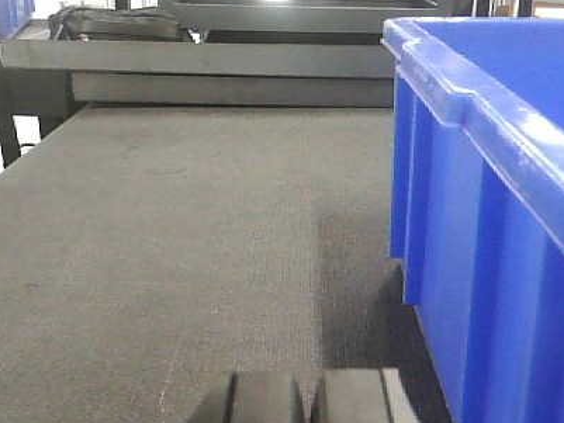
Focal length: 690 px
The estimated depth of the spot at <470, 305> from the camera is 259 millimeters.
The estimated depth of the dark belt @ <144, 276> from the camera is 490 millimeters.
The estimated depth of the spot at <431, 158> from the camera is 354 millimeters.
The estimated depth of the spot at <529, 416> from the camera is 205 millimeters.
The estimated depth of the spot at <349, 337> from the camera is 411 millimeters.
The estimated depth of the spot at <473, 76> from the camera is 270 millimeters.
